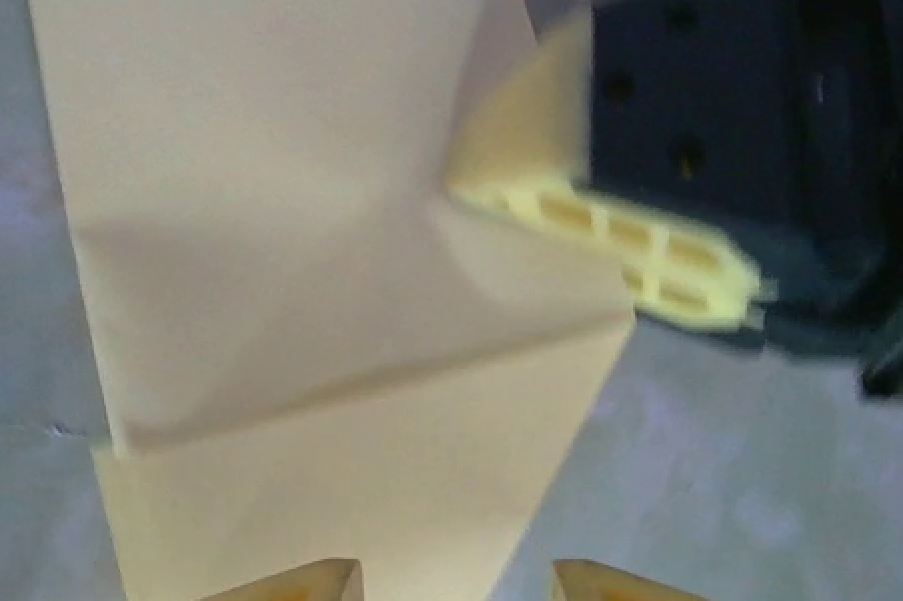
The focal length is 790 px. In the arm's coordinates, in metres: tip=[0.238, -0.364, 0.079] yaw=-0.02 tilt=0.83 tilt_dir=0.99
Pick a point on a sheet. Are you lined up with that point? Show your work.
Sheet: at (308, 226)
Spot straight below the gripper: (293, 506)
Offset right in the image ~ 0.000 m
Offset up in the image ~ 0.054 m
Image right, in the arm's axes = (cos(yaw), sin(yaw)) = (cos(-0.02), sin(-0.02)) = (1.000, -0.020)
Image up, in the arm's axes = (-sin(yaw), cos(yaw)) = (0.020, 1.000)
Move = offset right * image right + offset up * image up = 0.000 * (1.000, -0.020) + 0.054 * (0.020, 1.000) = (0.001, 0.054) m
Goal = tip + move = (0.238, -0.364) + (0.001, 0.054) = (0.239, -0.310) m
Length of the move = sqrt(0.001**2 + 0.054**2) = 0.054 m
Lined up (within 0.02 m)? 0.054 >= 0.02, so no
